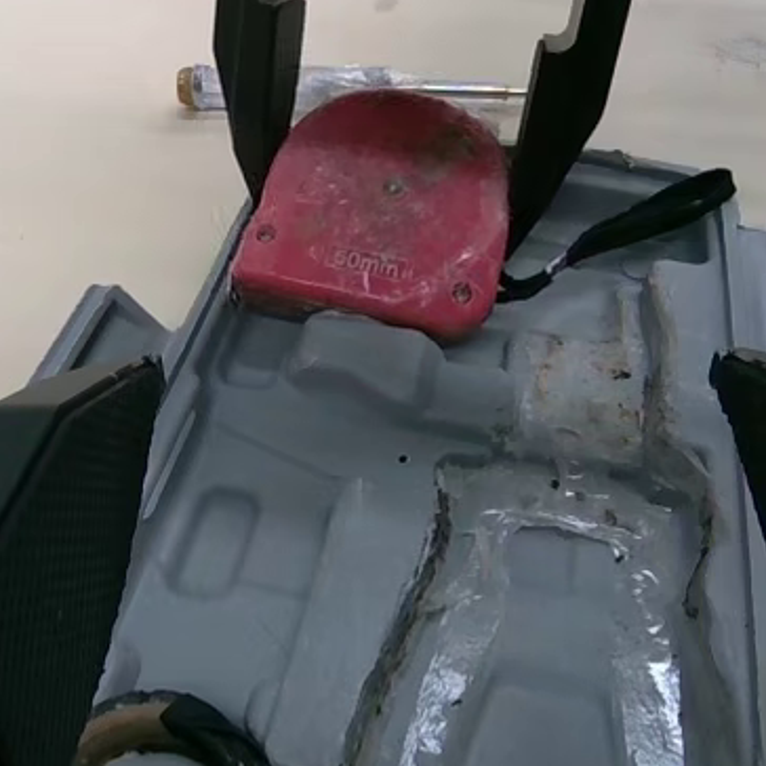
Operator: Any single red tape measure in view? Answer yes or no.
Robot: yes
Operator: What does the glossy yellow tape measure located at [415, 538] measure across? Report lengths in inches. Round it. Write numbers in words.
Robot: glossy yellow tape measure not found
